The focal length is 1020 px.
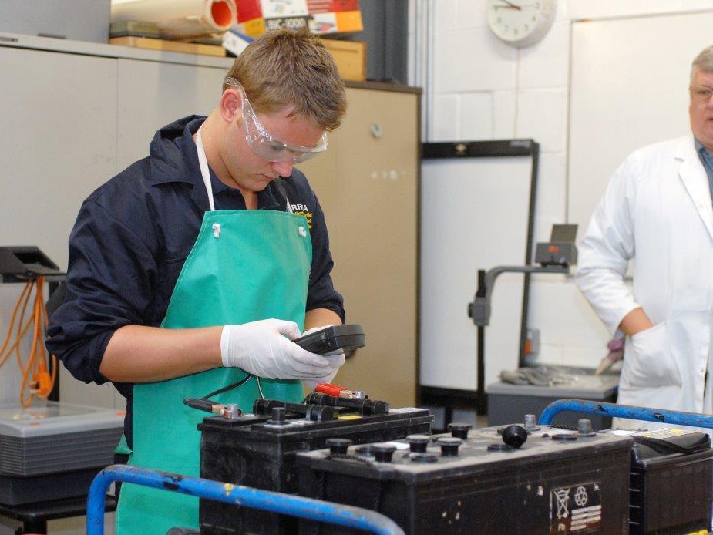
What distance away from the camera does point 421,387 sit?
4.49m

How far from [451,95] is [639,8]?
869 mm

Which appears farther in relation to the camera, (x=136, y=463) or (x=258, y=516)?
(x=136, y=463)

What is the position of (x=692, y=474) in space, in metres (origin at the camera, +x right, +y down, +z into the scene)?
(0.49, 0.30, 1.50)

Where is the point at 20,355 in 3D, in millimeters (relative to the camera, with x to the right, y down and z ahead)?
(-905, 238, 2751)

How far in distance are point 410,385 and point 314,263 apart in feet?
7.32

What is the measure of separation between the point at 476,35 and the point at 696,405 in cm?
218

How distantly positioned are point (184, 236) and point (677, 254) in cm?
147

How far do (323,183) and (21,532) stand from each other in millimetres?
1811

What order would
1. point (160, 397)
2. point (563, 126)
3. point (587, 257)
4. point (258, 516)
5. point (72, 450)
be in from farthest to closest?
point (563, 126), point (587, 257), point (72, 450), point (160, 397), point (258, 516)

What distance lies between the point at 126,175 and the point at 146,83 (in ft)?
4.92

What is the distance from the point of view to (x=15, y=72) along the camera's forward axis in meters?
2.78

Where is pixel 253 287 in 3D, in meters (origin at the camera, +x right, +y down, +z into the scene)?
(-0.17, 0.03, 1.68)

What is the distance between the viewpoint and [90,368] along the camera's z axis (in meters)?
1.59

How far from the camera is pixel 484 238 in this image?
425cm

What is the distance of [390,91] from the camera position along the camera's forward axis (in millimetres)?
3998

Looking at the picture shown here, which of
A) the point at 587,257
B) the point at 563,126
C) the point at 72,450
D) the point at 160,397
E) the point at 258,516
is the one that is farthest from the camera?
the point at 563,126

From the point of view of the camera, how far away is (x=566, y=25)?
13.2 ft

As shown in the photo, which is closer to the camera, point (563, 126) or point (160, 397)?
point (160, 397)

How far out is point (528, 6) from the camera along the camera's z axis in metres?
4.04

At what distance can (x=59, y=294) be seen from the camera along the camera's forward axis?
2.64 metres

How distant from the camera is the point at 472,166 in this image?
4262 millimetres
